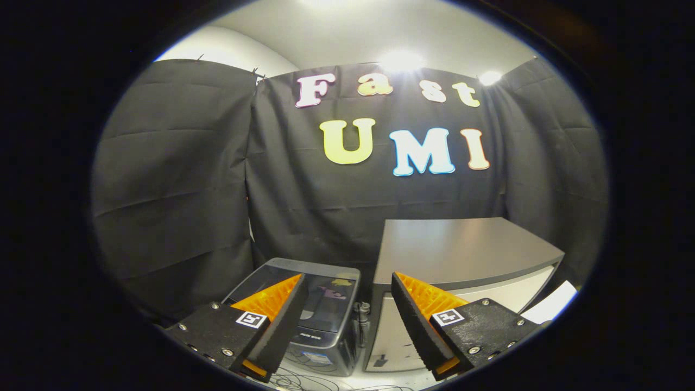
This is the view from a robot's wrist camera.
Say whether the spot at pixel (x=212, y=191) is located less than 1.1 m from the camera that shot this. yep
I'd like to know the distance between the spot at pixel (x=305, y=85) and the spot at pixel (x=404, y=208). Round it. 1.15 m
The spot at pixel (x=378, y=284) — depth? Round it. 0.21 m
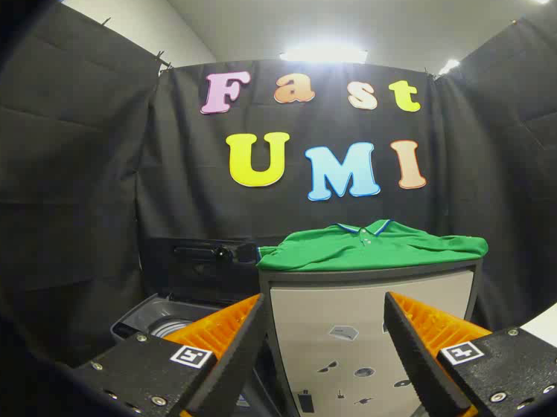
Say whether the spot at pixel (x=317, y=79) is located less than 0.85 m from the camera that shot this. nope
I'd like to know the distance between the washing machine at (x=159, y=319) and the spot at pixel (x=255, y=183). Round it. 0.84 m
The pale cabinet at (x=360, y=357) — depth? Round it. 0.34 m
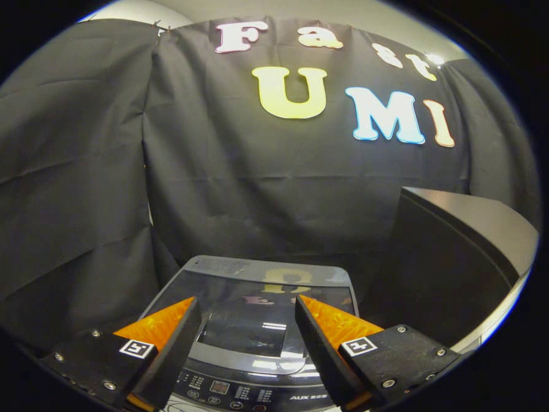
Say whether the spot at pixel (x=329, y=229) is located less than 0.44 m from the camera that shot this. nope
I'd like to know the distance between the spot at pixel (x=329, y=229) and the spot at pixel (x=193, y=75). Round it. 0.98 m
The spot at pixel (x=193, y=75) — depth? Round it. 0.65 m
